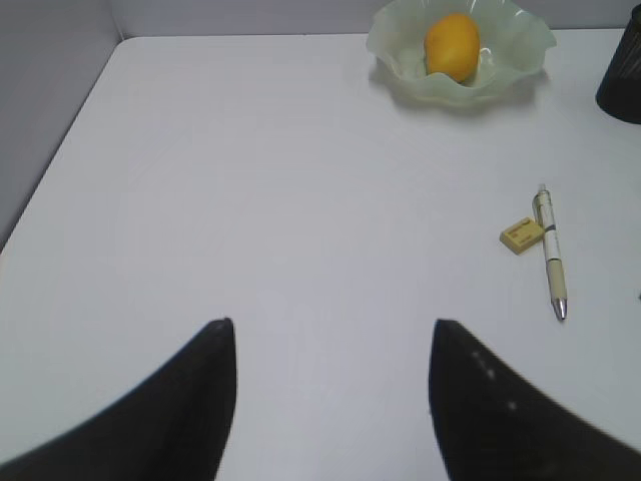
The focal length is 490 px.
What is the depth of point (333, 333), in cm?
38.4
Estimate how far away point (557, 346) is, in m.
0.37
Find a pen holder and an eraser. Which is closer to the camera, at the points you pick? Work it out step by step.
Pen holder: at (619, 90), depth: about 53.0 cm
Eraser: at (526, 232), depth: about 43.0 cm
Compare the depths: 43.0 < 53.0
Closer: eraser
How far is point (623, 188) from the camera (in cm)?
47.6
